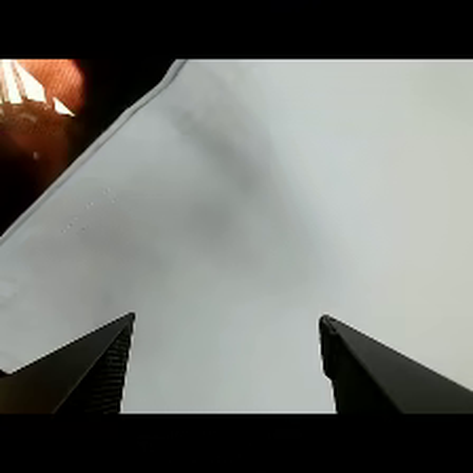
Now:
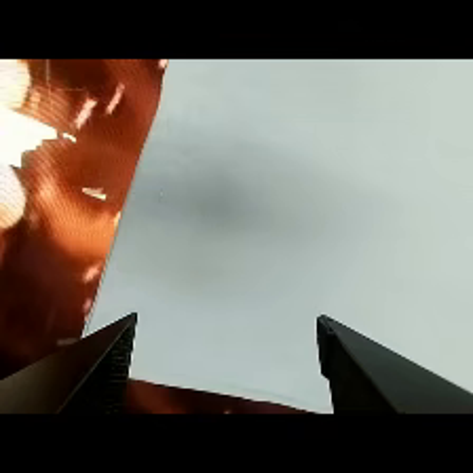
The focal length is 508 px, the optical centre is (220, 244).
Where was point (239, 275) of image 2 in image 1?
[340, 241]
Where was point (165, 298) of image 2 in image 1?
[268, 239]
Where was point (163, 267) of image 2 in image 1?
[283, 205]
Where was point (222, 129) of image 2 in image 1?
[396, 87]
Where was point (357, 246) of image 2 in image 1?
[442, 251]
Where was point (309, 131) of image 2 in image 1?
[458, 123]
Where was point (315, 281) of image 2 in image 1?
[395, 273]
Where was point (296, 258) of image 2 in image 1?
[391, 243]
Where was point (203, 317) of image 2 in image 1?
[290, 273]
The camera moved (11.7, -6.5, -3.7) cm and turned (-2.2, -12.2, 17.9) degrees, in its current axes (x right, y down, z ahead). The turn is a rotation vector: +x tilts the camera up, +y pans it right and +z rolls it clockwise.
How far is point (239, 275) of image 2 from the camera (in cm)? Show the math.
In image 1: (340, 241)
Lens distortion: small
Corrected for the turn = (340, 241) rotated by (2.2, 12.2, -17.9) degrees = (450, 163)
Disparity in x = 450 − 239 = 211 px
Pixels from centre = 450 − 220 = 230 px
Depth = (focal length × move right − pixels from centre × move ahead) / disparity = (508 × 11.7 − 230 × (-3.7)) / 211 = (5943.6 − (-851)) / 211 = 6794.6 / 211 = 32.2 cm
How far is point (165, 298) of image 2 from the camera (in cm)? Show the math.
In image 1: (268, 239)
Lens distortion: small
Corrected for the turn = (268, 239) rotated by (2.2, 12.2, -17.9) degrees = (372, 187)
Disparity in x = 372 − 165 = 207 px
Pixels from centre = 372 − 220 = 152 px
Depth = (focal length × move right − pixels from centre × move ahead) / disparity = (508 × 11.7 − 152 × (-3.7)) / 207 = (5943.6 − (-562.4)) / 207 = 6506 / 207 = 31.4 cm
